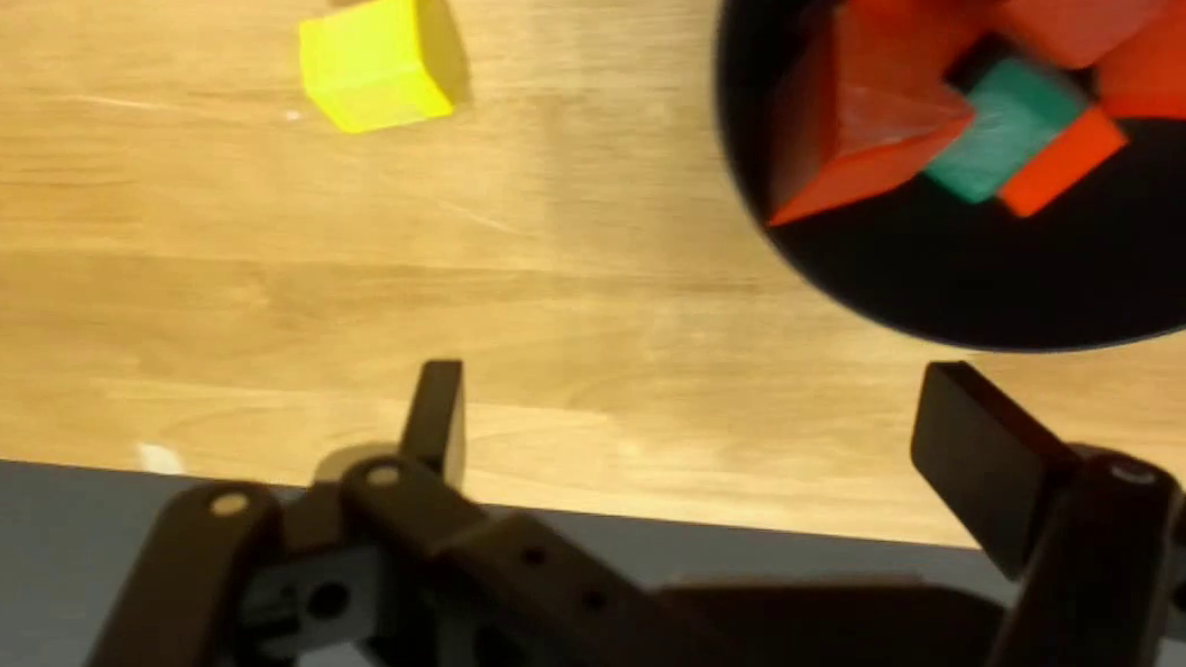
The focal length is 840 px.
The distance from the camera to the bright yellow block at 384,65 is 0.258m.
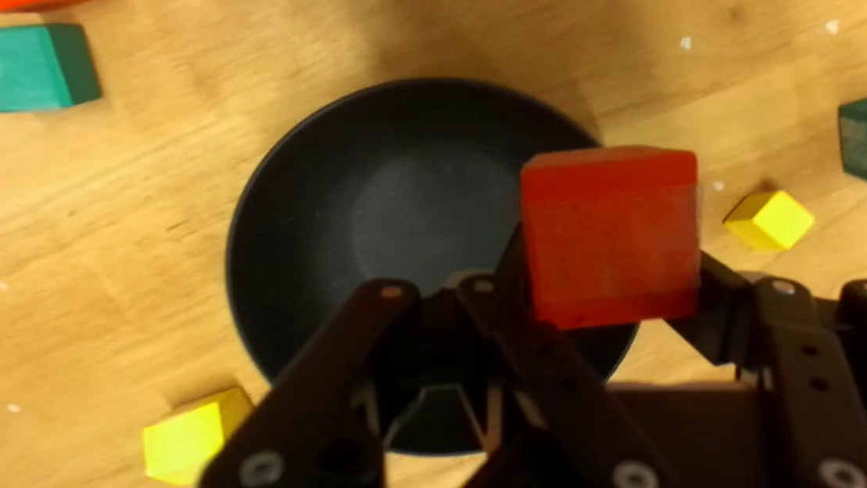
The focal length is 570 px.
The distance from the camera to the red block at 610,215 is 0.124m.
